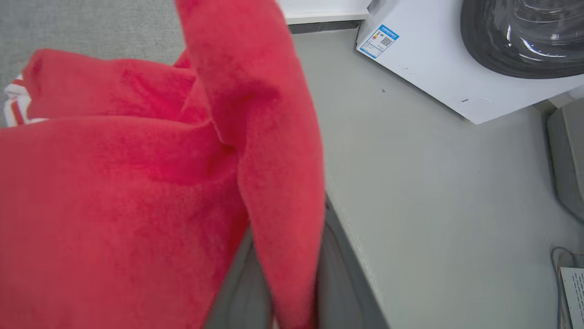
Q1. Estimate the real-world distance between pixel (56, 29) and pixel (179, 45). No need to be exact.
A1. approximately 8 centimetres

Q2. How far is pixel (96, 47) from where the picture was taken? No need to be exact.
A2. approximately 16 centimetres

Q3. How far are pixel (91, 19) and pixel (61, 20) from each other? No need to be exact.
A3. approximately 2 centimetres

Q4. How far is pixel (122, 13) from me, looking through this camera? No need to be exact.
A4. approximately 17 centimetres

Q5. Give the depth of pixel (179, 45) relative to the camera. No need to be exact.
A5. approximately 18 centimetres

